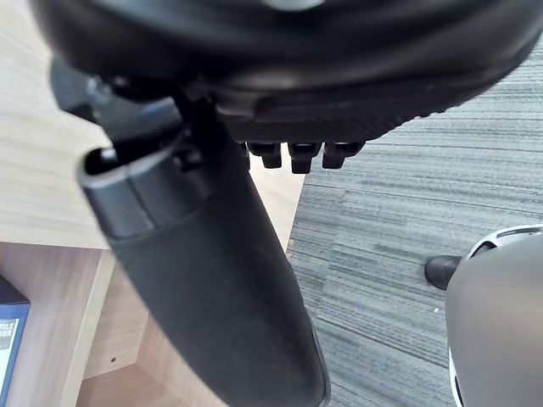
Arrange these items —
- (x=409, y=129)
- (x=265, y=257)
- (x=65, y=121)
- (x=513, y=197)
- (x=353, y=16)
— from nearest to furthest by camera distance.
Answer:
(x=353, y=16), (x=265, y=257), (x=65, y=121), (x=513, y=197), (x=409, y=129)

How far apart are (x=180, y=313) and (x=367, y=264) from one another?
0.620 metres

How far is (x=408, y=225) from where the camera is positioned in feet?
1.946

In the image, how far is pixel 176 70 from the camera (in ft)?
0.157

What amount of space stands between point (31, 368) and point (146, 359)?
49.5cm

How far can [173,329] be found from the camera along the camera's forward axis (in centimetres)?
6.3

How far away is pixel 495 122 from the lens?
0.549 m

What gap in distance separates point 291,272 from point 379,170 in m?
0.631

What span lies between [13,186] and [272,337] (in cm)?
25.2

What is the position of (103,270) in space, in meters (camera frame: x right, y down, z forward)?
(-0.206, 0.075, 0.309)

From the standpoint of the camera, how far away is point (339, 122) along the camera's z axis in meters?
0.068

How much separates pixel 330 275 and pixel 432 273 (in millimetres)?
226

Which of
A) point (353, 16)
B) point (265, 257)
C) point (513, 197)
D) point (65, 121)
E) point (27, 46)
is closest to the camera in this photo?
point (353, 16)

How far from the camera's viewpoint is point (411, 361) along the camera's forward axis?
543 millimetres

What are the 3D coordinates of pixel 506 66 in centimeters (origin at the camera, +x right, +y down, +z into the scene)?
(4.5, -2.8, 4.9)

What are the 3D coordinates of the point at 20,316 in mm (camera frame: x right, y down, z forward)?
(-354, 150, 349)

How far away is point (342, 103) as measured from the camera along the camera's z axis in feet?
0.186

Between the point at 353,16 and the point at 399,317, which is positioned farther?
the point at 399,317

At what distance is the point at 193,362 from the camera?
67 millimetres

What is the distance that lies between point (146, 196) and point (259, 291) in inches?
1.39

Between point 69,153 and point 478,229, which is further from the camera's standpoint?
point 478,229

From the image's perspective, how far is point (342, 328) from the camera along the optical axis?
0.621m

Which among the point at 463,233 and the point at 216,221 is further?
the point at 463,233
